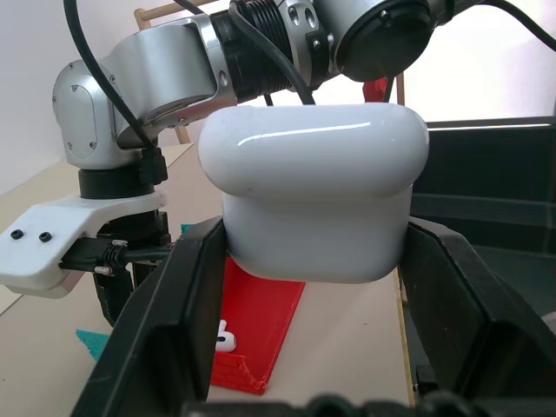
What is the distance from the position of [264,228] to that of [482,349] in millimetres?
54

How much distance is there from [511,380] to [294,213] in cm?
5.5

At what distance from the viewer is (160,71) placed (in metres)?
0.197

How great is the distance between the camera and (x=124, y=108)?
0.203 m

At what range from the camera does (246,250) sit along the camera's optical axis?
94mm

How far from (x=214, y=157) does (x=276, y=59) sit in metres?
0.143

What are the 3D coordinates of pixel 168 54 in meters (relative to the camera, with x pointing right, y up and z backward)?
(-0.064, 0.090, -0.197)

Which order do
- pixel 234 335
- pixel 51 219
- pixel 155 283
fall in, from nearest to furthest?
pixel 155 283 < pixel 51 219 < pixel 234 335

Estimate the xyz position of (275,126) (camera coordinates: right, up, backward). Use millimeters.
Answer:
(-1, 18, -74)

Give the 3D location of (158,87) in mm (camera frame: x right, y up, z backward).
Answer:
(-70, 72, -199)

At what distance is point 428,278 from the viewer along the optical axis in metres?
0.078

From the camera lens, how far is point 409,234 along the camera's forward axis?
92mm

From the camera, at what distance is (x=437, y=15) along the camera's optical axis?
8.32 inches

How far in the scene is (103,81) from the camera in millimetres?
195

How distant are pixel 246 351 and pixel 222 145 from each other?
0.197 metres

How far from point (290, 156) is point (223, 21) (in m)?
0.170

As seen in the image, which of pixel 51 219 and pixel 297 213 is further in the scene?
pixel 51 219

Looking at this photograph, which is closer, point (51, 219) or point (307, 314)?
point (51, 219)

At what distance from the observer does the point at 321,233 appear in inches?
3.47

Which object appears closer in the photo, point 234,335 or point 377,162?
point 377,162

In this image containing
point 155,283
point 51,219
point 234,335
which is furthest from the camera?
point 234,335

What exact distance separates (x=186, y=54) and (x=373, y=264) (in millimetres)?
172

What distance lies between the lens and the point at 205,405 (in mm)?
45
